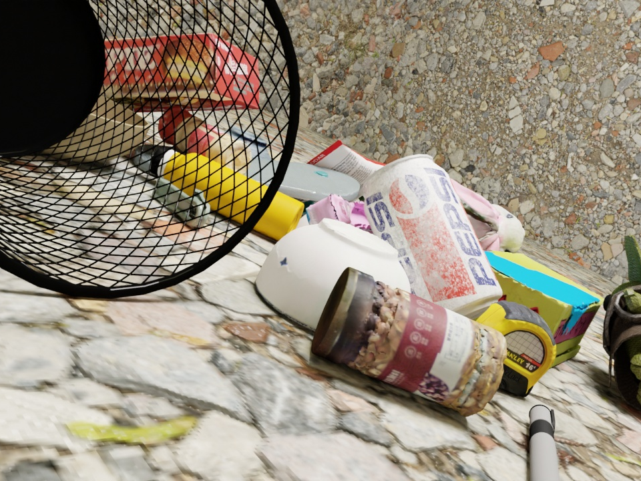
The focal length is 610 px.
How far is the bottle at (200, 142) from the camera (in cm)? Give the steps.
Endpoints: (159, 118), (247, 165)
Physical size: about 10.3 cm
Size in pixels = sqrt((247 - 159)^2 + (165 - 118)^2) = 100 px
Distance = focal length * physical size / size in pixels = 610 * 10.3 / 100 = 62.8 cm
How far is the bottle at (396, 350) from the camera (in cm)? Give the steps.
Endpoints: (325, 308), (501, 380)
Physical size: about 11.5 cm
Size in pixels = sqrt((501 - 325)^2 + (380 - 308)^2) = 190 px
Distance = focal length * physical size / size in pixels = 610 * 11.5 / 190 = 36.9 cm
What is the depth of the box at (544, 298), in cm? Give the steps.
Endpoints: (485, 252), (596, 313)
Physical size: about 13.0 cm
Size in pixels = sqrt((596 - 485)^2 + (313 - 252)^2) = 127 px
Distance = focal length * physical size / size in pixels = 610 * 13.0 / 127 = 62.4 cm
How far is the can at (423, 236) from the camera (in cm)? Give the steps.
Endpoints: (394, 160), (473, 319)
Physical size: about 14.7 cm
Size in pixels = sqrt((473 - 394)^2 + (319 - 160)^2) = 178 px
Distance = focal length * physical size / size in pixels = 610 * 14.7 / 178 = 50.4 cm
